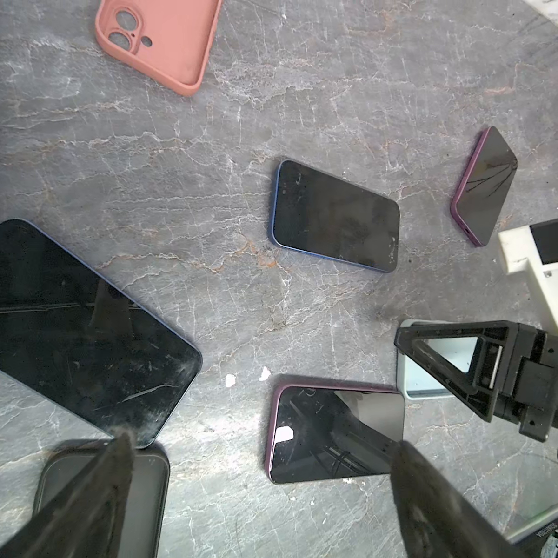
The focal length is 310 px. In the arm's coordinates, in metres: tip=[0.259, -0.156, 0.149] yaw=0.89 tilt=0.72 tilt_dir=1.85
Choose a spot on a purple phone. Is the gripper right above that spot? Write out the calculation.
Purple phone: at (476, 206)
Spot straight below the gripper: (171, 375)
Offset right in the picture ≈ 0.359 m
Offset up in the picture ≈ 0.158 m
Picture right, in the arm's axes = (cos(yaw), sin(yaw)) = (cos(0.89), sin(0.89)) = (0.629, 0.777)
Picture up, in the arm's axes = (-sin(yaw), cos(yaw)) = (-0.777, 0.629)
Move = offset right × picture right + offset up × picture up = 0.359 × (0.629, 0.777) + 0.158 × (-0.777, 0.629) = (0.103, 0.378) m
Goal = tip + move = (0.259, -0.156) + (0.103, 0.378) = (0.362, 0.222) m
Distance to move = √(0.103² + 0.378²) = 0.392 m
Lined up (within 0.02 m)? 0.392 ≥ 0.02, so no
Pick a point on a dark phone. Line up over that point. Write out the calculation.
Dark phone: at (333, 219)
Spot straight below the gripper: (171, 375)
Offset right in the picture ≈ 0.140 m
Offset up in the picture ≈ 0.117 m
Picture right, in the arm's axes = (cos(yaw), sin(yaw)) = (cos(0.89), sin(0.89)) = (0.629, 0.777)
Picture up, in the arm's axes = (-sin(yaw), cos(yaw)) = (-0.777, 0.629)
Move = offset right × picture right + offset up × picture up = 0.140 × (0.629, 0.777) + 0.117 × (-0.777, 0.629) = (-0.003, 0.182) m
Goal = tip + move = (0.259, -0.156) + (-0.003, 0.182) = (0.256, 0.026) m
Distance to move = √((-0.003)² + 0.182²) = 0.182 m
Lined up before the move (within 0.02 m)? 0.182 ≥ 0.02, so no
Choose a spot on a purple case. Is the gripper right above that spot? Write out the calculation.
Purple case: at (315, 384)
Spot straight below the gripper: (171, 375)
Offset right in the picture ≈ 0.118 m
Offset up in the picture ≈ -0.017 m
Picture right, in the arm's axes = (cos(yaw), sin(yaw)) = (cos(0.89), sin(0.89)) = (0.629, 0.777)
Picture up, in the arm's axes = (-sin(yaw), cos(yaw)) = (-0.777, 0.629)
Move = offset right × picture right + offset up × picture up = 0.118 × (0.629, 0.777) + (-0.017) × (-0.777, 0.629) = (0.087, 0.081) m
Goal = tip + move = (0.259, -0.156) + (0.087, 0.081) = (0.346, -0.075) m
Distance to move = √(0.087² + 0.081²) = 0.119 m
Lined up (within 0.02 m)? 0.119 ≥ 0.02, so no
